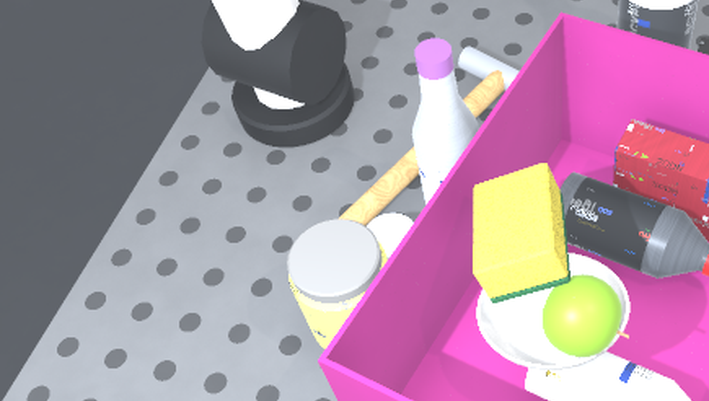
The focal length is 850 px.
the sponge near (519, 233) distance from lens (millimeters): 632
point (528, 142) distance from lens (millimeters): 815
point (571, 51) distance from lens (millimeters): 800
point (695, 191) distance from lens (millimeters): 741
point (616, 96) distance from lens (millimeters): 808
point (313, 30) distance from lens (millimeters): 891
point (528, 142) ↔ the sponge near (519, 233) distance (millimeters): 206
